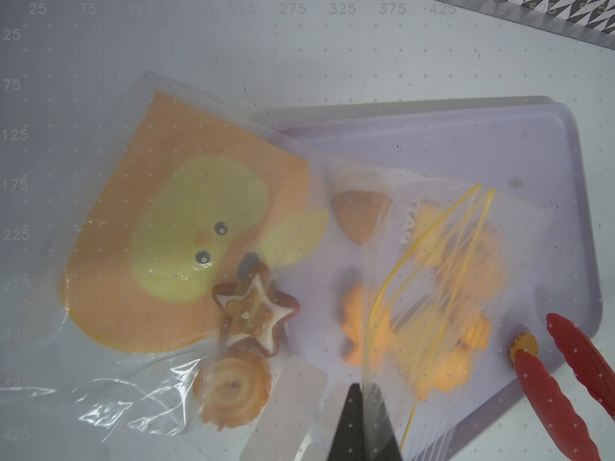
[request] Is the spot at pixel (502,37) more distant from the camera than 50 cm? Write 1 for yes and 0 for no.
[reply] 0
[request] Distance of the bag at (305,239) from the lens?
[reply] 18.6 cm
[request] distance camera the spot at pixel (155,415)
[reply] 15.6 cm
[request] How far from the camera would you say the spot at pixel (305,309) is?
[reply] 18.5 cm
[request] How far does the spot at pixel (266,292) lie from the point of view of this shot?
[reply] 17.5 cm
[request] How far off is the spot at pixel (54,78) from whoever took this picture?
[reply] 15.6 cm
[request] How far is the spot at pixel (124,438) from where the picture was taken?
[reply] 15.2 cm
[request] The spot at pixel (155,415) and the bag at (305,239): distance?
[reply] 12.8 cm
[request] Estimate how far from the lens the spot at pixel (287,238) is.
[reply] 18.1 cm
